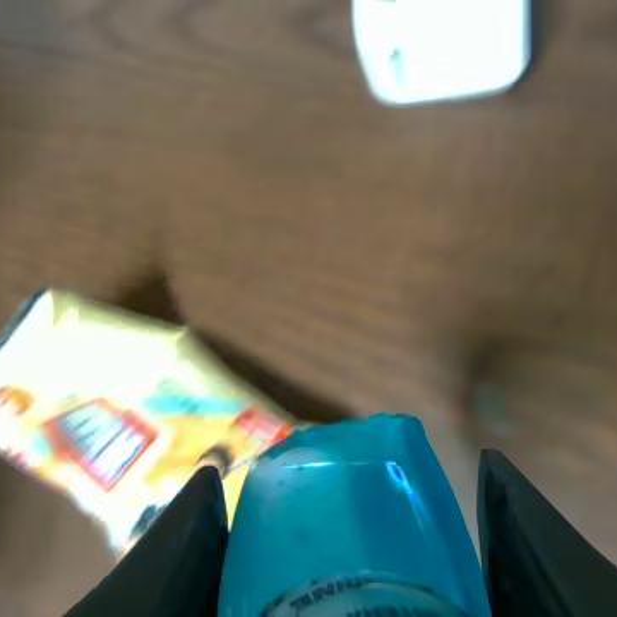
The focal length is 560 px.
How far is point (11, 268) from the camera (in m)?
0.423
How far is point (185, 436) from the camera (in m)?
0.284
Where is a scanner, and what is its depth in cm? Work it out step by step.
Pixel: (444, 48)
Opposite edges: (357, 53), (533, 53)
Size in pixels = 533 − 357 = 176 px
Physical size ≈ 9.3 cm
Depth = focal length × physical size ÷ size in pixels = 560 × 9.3 ÷ 176 = 29.6 cm
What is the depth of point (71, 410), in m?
0.323
